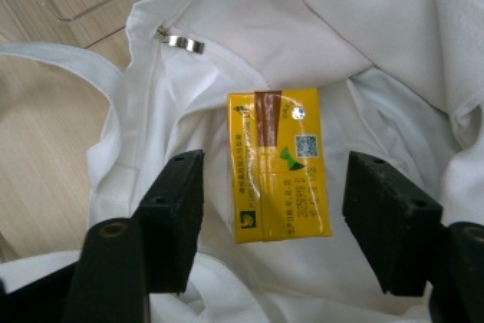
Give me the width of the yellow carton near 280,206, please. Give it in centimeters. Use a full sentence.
The breadth of the yellow carton near 280,206 is about 3.7 centimeters.
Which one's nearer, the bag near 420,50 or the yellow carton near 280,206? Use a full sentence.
For the bag near 420,50 versus the yellow carton near 280,206, closer to the camera is the yellow carton.
